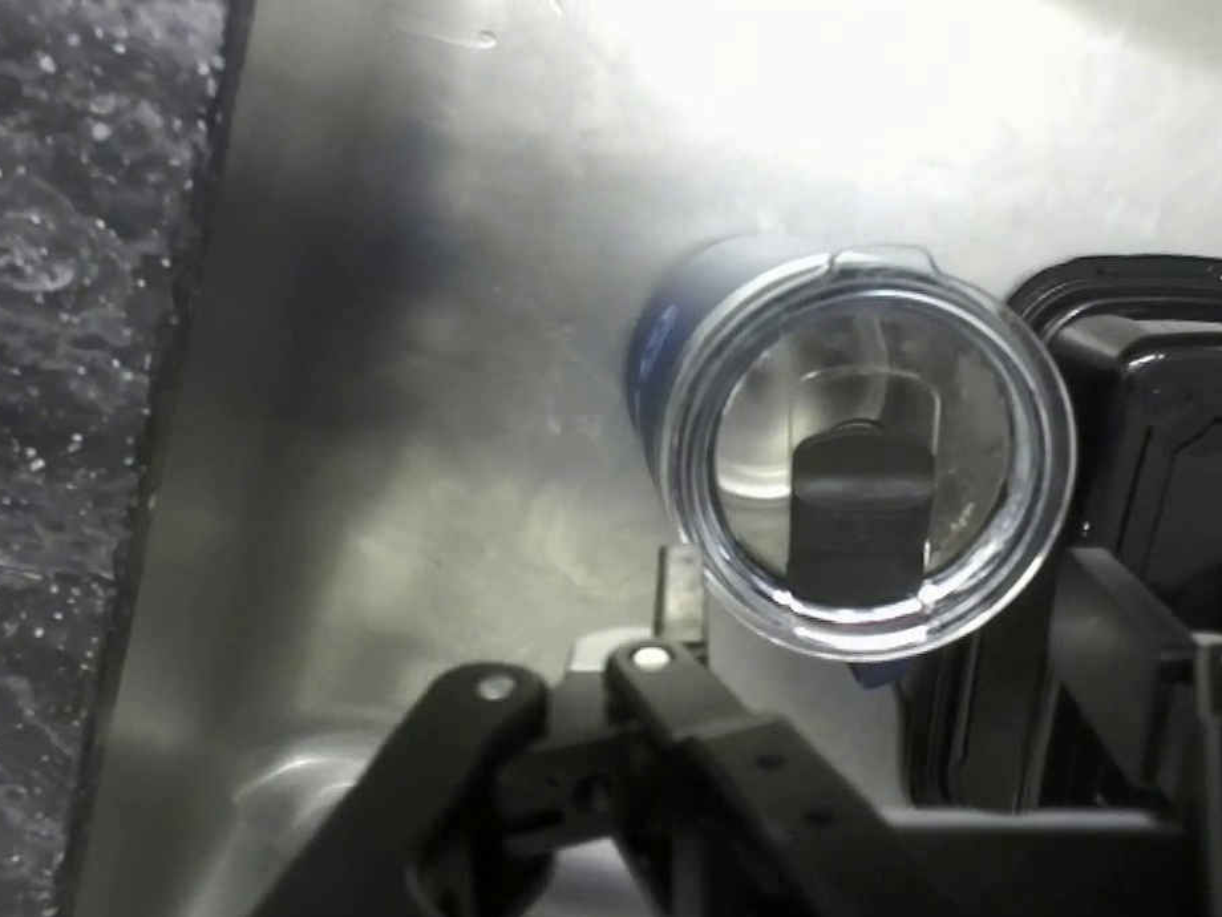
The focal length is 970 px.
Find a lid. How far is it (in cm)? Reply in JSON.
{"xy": [870, 449], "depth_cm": 22.5}
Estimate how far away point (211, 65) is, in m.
0.152
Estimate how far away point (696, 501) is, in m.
0.221
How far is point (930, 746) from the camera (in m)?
0.359
